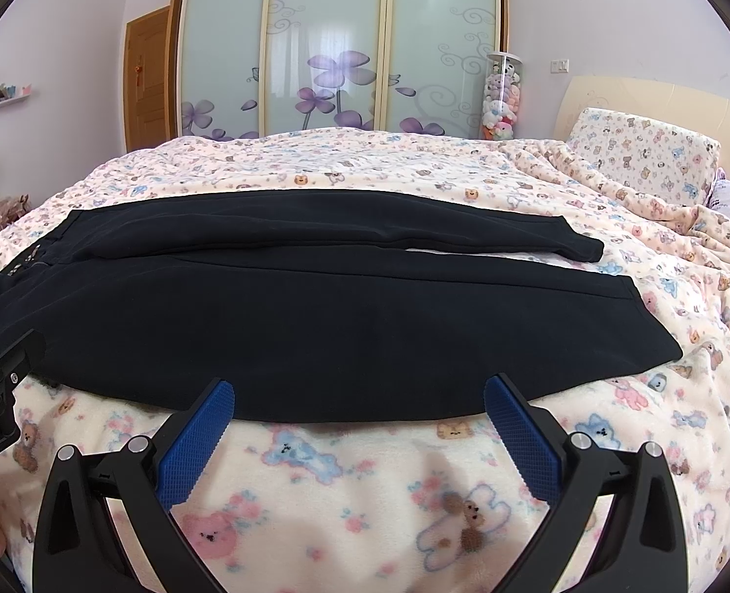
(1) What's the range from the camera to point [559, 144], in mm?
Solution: approximately 845mm
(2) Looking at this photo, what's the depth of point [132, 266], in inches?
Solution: approximately 9.6in
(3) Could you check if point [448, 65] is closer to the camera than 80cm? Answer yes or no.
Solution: no
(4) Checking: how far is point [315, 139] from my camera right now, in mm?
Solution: approximately 1039mm
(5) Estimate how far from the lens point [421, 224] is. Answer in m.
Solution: approximately 0.337m
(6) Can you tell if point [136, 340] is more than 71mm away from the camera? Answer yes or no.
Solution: yes
